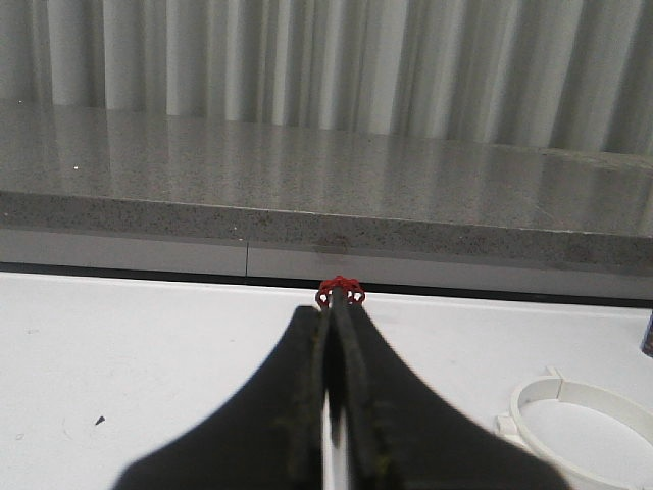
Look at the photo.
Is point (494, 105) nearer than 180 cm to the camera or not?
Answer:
Yes.
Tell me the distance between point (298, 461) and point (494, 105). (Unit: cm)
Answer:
roughly 113.7 cm
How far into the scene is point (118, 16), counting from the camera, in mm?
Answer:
Depth: 1029 mm.
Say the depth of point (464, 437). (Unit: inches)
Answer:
About 2.6 in.
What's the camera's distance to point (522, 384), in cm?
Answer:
It's about 43.1 cm away.
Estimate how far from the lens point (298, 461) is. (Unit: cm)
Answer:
Point (298, 461) sits about 6.1 cm away.
